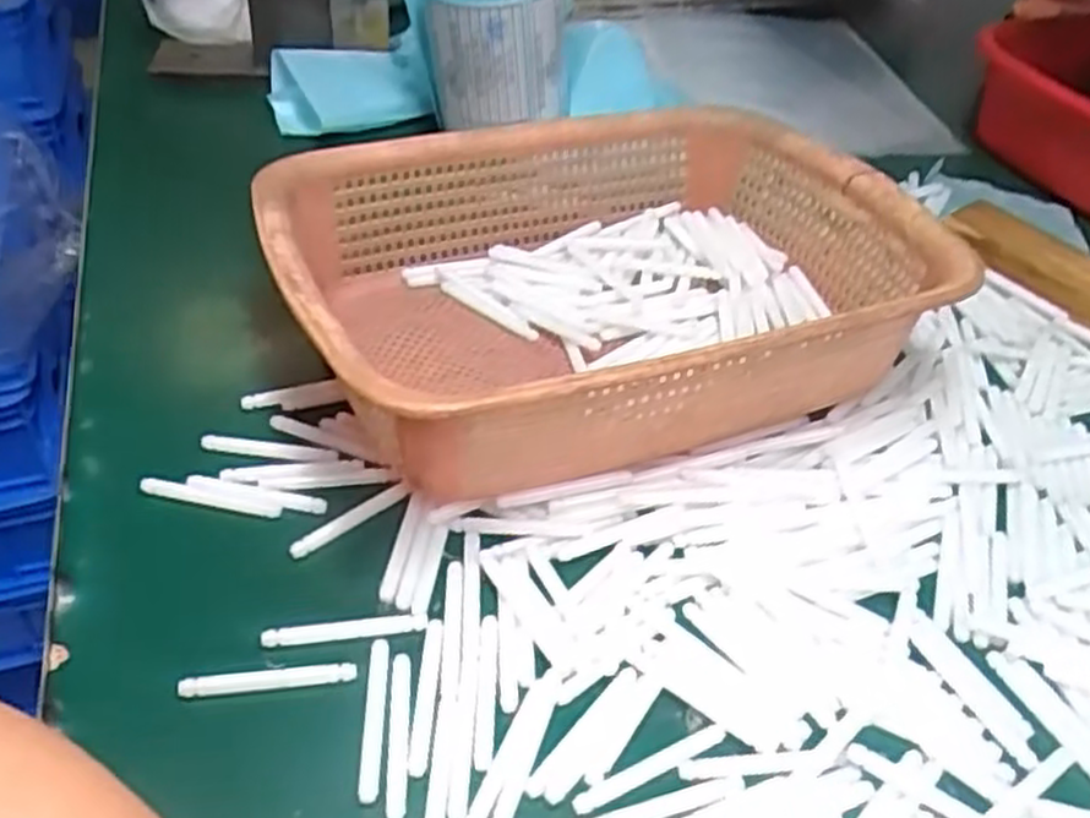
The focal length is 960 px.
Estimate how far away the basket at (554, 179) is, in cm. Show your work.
Edge pixels: (310, 338), (975, 251)
True span ≈ 31.7 cm
Span in the image = sqrt((975 - 310)^2 + (338 - 251)^2) = 671 px
Distance = focal length * true span / span in the image = 960 * 31.7 / 671 = 45.4 cm
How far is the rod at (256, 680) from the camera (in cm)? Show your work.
Edge pixels: (176, 689), (357, 671)
True span ≈ 6.2 cm
Span in the image = sqrt((357 - 176)^2 + (689 - 671)^2) = 182 px
Distance = focal length * true span / span in the image = 960 * 6.2 / 182 = 32.7 cm
